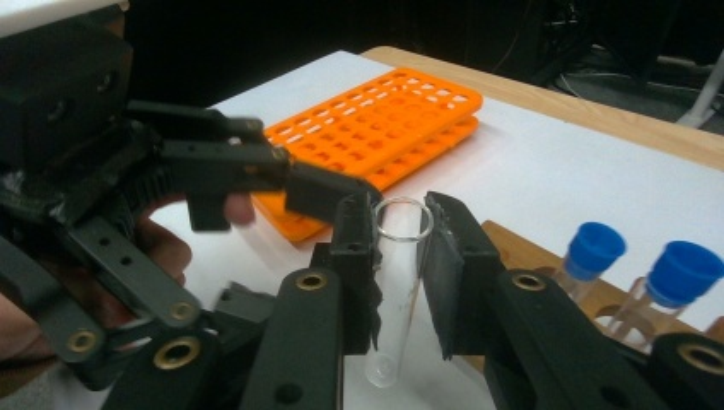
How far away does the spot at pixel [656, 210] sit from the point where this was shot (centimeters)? Approximately 29.5 centimeters.
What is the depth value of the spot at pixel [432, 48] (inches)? 61.4 inches or so.
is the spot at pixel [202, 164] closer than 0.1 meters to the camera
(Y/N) N.
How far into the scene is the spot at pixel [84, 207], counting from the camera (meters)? Its depth is about 0.120 meters.
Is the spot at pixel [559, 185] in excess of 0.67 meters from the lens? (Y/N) N.
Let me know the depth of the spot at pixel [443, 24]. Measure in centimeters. Looks like 146.8 centimeters.
